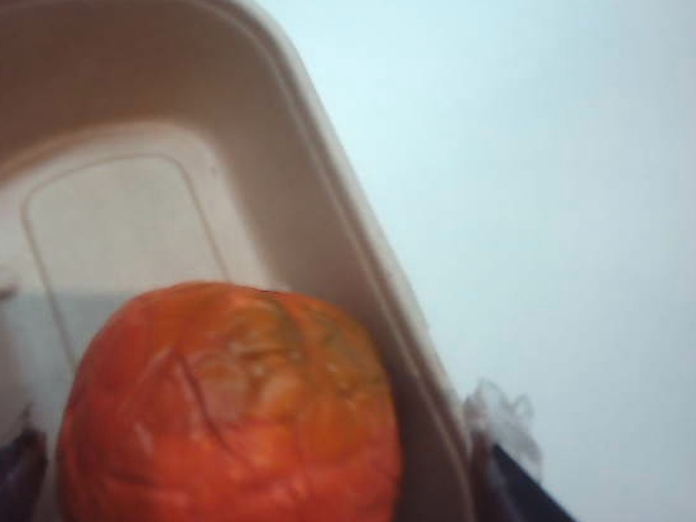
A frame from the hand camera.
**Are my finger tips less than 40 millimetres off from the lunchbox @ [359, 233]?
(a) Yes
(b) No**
(b)

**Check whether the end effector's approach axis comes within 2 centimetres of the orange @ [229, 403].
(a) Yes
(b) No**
(a)

